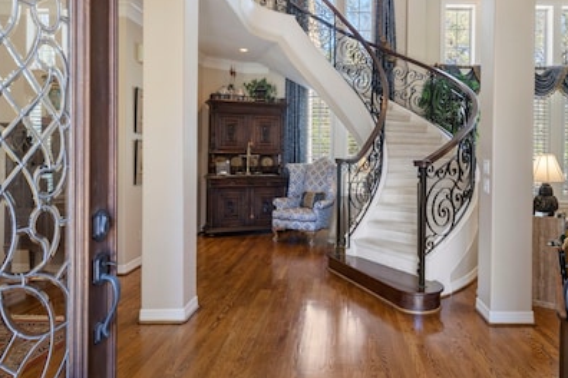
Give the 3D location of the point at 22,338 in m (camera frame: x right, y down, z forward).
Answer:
(-0.64, 0.37, 1.24)

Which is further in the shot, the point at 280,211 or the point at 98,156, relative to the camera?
the point at 280,211

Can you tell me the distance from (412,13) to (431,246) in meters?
5.00

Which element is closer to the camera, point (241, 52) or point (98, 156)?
point (98, 156)

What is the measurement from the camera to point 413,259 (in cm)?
440

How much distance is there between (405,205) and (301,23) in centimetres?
340

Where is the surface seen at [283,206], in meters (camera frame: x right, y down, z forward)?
(0.02, 0.27, 7.19)

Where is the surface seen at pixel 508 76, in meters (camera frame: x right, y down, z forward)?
(1.78, -0.89, 3.35)

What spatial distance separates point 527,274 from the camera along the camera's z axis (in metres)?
3.45

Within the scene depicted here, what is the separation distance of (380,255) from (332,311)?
1.17 meters

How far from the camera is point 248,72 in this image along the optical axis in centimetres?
808

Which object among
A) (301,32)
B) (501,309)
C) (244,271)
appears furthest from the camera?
(301,32)

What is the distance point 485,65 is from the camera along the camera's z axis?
354cm

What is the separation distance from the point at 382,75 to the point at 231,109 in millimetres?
2765

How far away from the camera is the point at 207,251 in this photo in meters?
6.40

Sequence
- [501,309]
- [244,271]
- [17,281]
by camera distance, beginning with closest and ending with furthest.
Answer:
[17,281] → [501,309] → [244,271]

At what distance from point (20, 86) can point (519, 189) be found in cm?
338

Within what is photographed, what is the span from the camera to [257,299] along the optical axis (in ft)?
13.8

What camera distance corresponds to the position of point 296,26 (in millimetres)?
6232

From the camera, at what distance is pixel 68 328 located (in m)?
1.29

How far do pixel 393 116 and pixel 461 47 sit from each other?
2432 mm

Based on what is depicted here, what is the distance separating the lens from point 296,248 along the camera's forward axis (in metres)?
6.46

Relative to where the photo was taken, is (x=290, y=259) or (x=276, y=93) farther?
(x=276, y=93)
